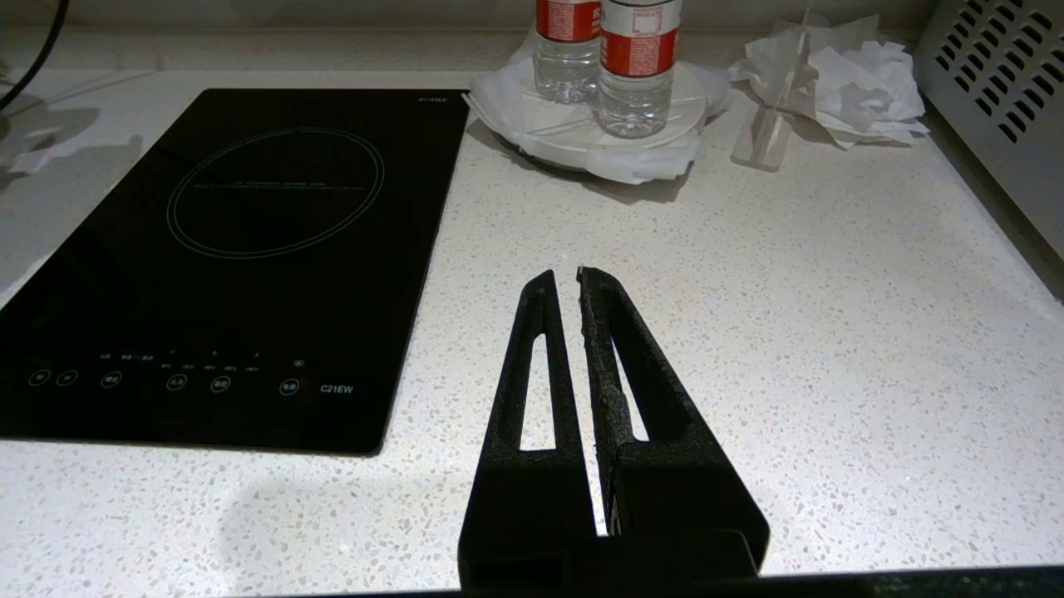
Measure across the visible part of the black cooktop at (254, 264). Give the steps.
Physical span ≈ 30.5 cm
Edge pixels: (53, 255), (425, 273)
Apparent span = sqrt((425 - 53)^2 + (273 - 255)^2) = 372 px
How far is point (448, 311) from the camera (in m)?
0.390
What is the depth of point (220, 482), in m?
0.310
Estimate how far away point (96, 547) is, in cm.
28.8
